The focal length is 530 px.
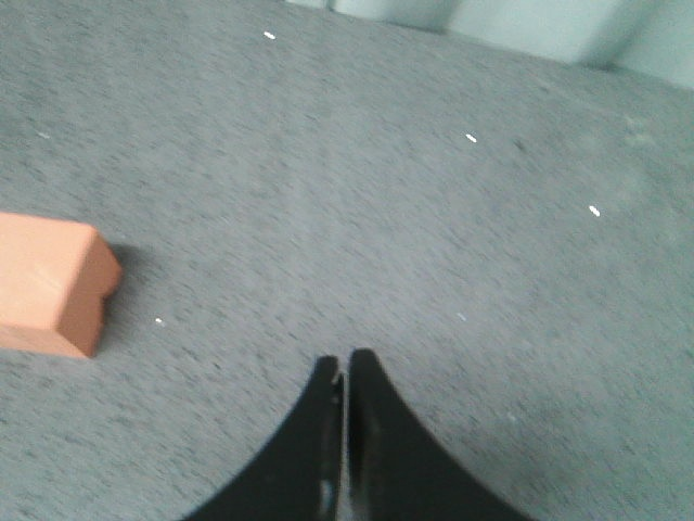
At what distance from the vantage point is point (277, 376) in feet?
1.090

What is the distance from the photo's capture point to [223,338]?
13.36 inches

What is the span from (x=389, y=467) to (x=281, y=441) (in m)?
0.017

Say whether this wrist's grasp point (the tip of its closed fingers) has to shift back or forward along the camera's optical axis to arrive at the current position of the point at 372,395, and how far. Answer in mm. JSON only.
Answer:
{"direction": "back", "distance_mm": 25}

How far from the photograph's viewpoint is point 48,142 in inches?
15.33

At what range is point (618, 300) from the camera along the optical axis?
38.9 cm

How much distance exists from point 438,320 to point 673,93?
1.110 ft

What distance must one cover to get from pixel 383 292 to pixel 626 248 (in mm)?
196

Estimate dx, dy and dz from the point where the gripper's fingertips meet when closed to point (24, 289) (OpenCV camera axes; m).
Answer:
(-0.166, -0.011, 0.159)

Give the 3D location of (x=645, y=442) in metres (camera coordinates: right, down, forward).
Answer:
(0.192, 0.124, 0.343)

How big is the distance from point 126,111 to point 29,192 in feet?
0.303

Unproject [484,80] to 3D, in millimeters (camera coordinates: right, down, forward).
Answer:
(125, -148, 476)

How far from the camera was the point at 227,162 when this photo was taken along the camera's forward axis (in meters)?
0.401

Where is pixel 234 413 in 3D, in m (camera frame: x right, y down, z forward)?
(-0.065, 0.098, 0.319)

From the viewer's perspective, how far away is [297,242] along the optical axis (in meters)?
0.378

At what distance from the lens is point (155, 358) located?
32.8 cm

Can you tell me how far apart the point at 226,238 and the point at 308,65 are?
179mm

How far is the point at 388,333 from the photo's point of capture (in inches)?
13.96

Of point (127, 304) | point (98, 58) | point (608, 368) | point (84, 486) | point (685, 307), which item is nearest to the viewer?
point (84, 486)

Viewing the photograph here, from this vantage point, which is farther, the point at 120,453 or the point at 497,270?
the point at 497,270

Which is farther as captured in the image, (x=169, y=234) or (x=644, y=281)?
(x=644, y=281)

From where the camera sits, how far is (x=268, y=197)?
0.392 m

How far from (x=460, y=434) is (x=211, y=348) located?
16.3cm

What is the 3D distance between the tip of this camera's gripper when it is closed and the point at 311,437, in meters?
0.038

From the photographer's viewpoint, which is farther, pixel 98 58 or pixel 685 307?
pixel 98 58

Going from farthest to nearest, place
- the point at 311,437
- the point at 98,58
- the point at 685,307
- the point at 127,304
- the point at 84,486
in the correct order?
the point at 98,58, the point at 685,307, the point at 127,304, the point at 84,486, the point at 311,437

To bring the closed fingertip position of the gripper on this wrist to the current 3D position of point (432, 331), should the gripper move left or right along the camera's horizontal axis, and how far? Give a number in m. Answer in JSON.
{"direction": "right", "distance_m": 0.057}
